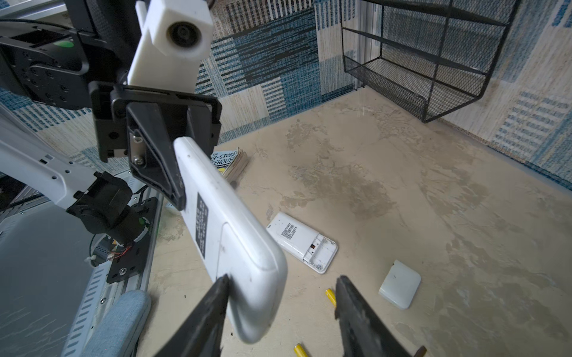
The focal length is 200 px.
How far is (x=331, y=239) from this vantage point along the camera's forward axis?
35.6 centimetres

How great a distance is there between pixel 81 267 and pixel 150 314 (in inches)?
9.51

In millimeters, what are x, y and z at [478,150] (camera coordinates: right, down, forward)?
(400, -49, 411)

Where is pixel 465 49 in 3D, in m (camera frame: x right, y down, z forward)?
(0.364, -0.237, 0.402)

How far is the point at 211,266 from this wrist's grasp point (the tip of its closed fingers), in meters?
0.046

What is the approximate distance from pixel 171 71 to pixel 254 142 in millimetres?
451

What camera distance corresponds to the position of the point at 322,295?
0.984ft

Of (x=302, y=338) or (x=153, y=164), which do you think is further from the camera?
(x=302, y=338)

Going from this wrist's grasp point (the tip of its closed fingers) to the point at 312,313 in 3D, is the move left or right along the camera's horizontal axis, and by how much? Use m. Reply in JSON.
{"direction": "right", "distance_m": 0.044}

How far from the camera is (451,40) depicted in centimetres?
43.4

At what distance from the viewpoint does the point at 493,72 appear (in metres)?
0.355

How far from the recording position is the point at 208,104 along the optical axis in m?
0.201

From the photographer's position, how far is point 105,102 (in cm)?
15.4

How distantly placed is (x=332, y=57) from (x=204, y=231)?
2.398 ft

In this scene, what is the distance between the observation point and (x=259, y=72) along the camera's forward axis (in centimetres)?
64.5

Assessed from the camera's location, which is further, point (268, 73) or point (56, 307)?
point (268, 73)

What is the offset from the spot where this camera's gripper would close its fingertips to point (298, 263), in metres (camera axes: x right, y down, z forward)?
(0.028, 0.088, 0.246)

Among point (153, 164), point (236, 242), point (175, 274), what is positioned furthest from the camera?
point (175, 274)

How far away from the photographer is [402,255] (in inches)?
12.26

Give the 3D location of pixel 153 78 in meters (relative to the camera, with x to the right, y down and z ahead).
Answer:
(-0.106, -0.075, 0.166)

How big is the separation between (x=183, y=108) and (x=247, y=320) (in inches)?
6.21

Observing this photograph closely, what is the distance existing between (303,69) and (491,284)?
660 millimetres

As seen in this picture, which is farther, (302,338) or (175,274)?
(175,274)

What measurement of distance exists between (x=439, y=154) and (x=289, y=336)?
17.13 inches

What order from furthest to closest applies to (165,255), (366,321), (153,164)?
(165,255) > (153,164) > (366,321)

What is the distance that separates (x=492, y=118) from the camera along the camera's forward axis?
414 millimetres

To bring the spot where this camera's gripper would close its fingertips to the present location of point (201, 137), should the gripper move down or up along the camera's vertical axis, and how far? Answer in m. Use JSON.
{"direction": "up", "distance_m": 0.081}
